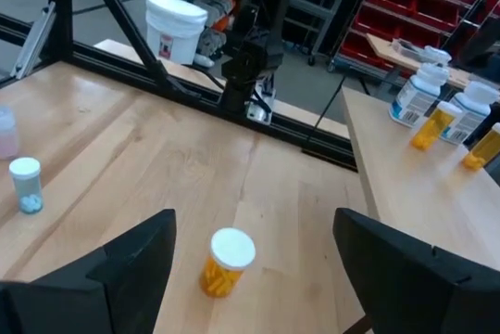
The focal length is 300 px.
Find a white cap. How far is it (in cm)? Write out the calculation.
Location: (228, 262)
Edges: (210, 249), (255, 249)
Apparent span = 255 − 210 = 45 px
Physical span ≈ 4.4 cm
Depth = focal length × physical span / apparent span = 300 × 4.4 / 45 = 29.3 cm
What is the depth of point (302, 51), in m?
4.060
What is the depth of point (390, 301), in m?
0.075
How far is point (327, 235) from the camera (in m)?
0.435
